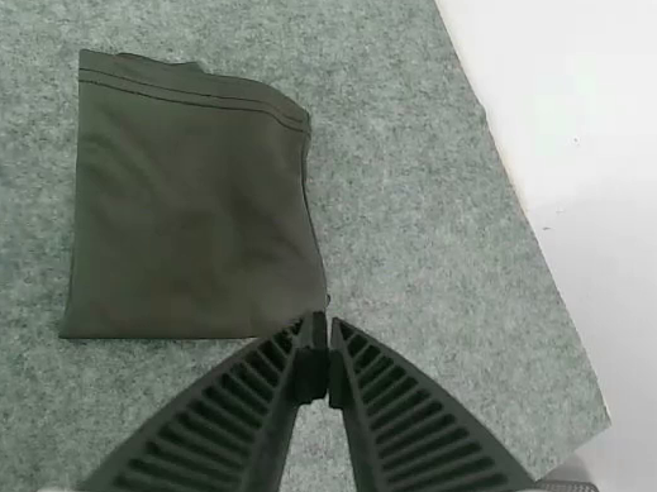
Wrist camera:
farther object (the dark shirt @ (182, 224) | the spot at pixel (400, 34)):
spot at pixel (400, 34)
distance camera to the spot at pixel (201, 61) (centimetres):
40.8
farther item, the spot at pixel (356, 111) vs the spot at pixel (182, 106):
spot at pixel (356, 111)
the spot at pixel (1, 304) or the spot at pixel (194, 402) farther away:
spot at pixel (1, 304)
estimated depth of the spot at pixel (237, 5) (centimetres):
43.3
